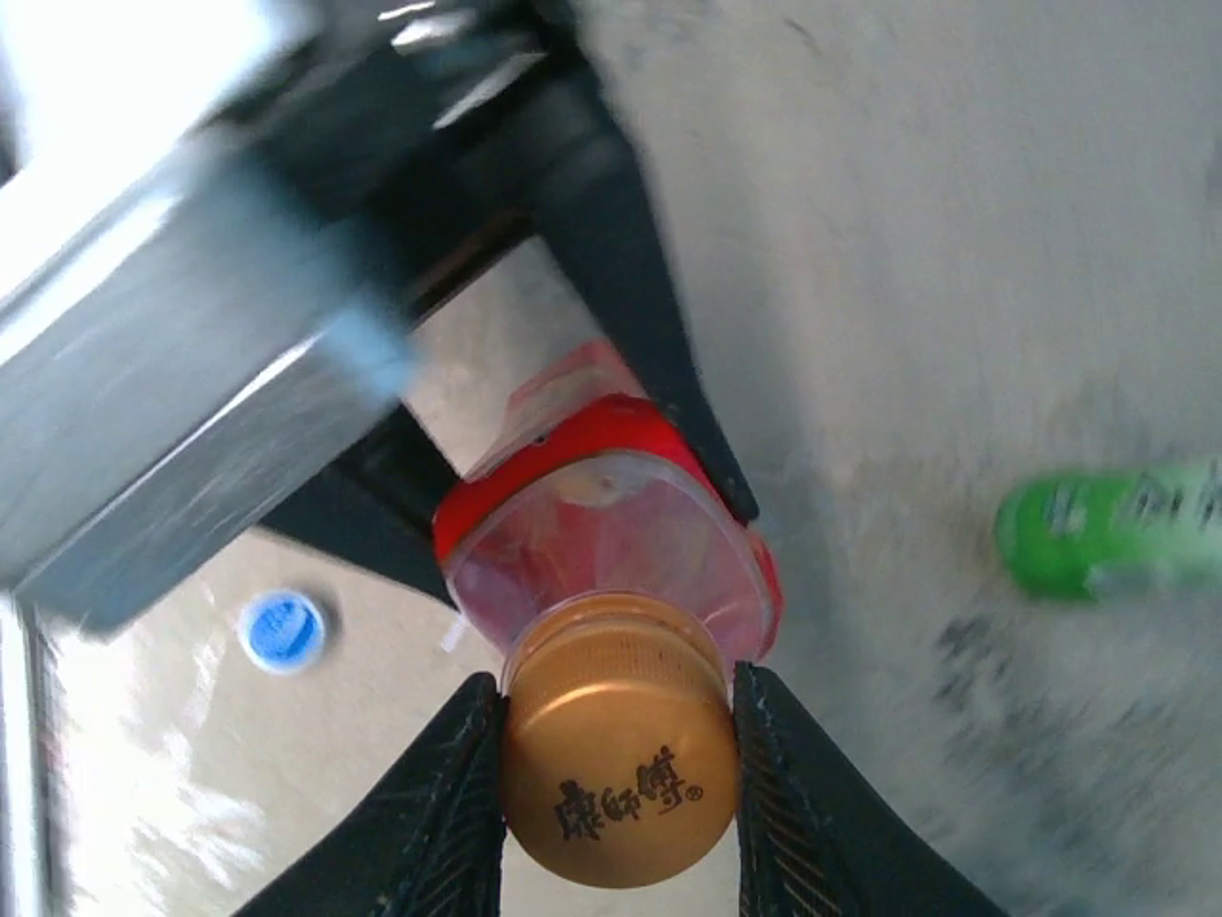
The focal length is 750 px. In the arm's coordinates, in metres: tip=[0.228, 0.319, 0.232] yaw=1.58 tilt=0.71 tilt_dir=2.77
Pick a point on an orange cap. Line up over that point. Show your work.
Orange cap: at (621, 753)
Spot straight below the gripper: (622, 709)
Error right in the picture ≈ -0.003 m
Error up in the picture ≈ -0.003 m
Picture right, in the arm's axes = (cos(yaw), sin(yaw)) = (cos(1.58), sin(1.58)) = (-0.009, 1.000)
Picture up, in the arm's axes = (-sin(yaw), cos(yaw)) = (-1.000, -0.009)
Move = error right × picture right + error up × picture up = -0.003 × (-0.009, 1.000) + (-0.003) × (-1.000, -0.009) = (0.003, -0.003) m
Goal = tip + move = (0.228, 0.319) + (0.003, -0.003) = (0.231, 0.316) m
Distance to move = √(0.003² + (-0.003)²) = 0.004 m
Already lined up (within 0.02 m)? 0.004 < 0.02, so yes
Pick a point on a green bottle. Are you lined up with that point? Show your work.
Green bottle: at (1110, 533)
Spot straight below the gripper: (622, 709)
Error right in the picture ≈ 0.268 m
Error up in the picture ≈ 0.035 m
Picture right, in the arm's axes = (cos(yaw), sin(yaw)) = (cos(1.58), sin(1.58)) = (-0.009, 1.000)
Picture up, in the arm's axes = (-sin(yaw), cos(yaw)) = (-1.000, -0.009)
Move = error right × picture right + error up × picture up = 0.268 × (-0.009, 1.000) + 0.035 × (-1.000, -0.009) = (-0.037, 0.268) m
Goal = tip + move = (0.228, 0.319) + (-0.037, 0.268) = (0.191, 0.587) m
Distance to move = √((-0.037)² + 0.268²) = 0.271 m
Lined up (within 0.02 m)? 0.271 ≥ 0.02, so no
